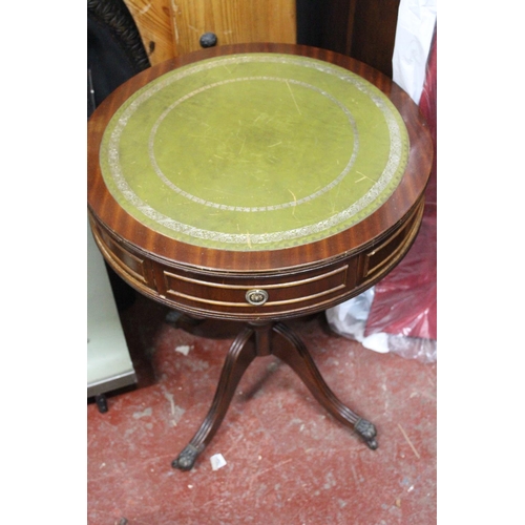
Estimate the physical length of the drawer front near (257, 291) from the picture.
around 26 cm
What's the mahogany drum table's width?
around 49 cm
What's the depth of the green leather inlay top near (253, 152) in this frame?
around 157 cm
